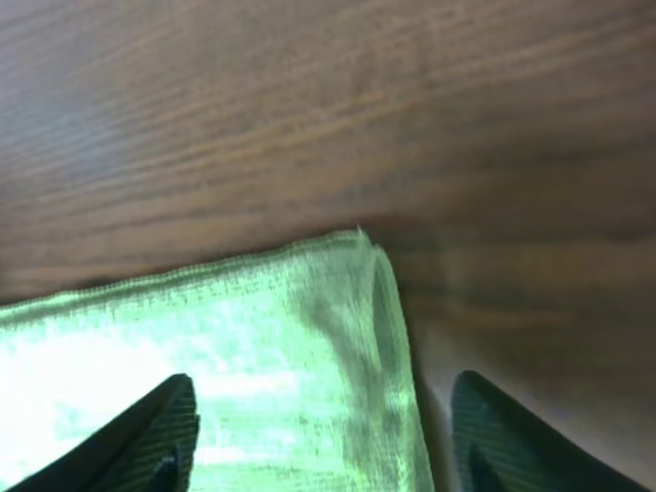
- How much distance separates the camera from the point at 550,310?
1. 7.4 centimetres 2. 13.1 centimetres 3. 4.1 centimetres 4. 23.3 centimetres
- 2.
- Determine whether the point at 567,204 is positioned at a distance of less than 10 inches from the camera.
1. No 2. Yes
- 2.
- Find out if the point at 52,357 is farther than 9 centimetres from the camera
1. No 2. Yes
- 2.
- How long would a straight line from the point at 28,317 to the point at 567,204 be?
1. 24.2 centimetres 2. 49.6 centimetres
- 1.
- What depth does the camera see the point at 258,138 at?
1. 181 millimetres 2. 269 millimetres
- 1.
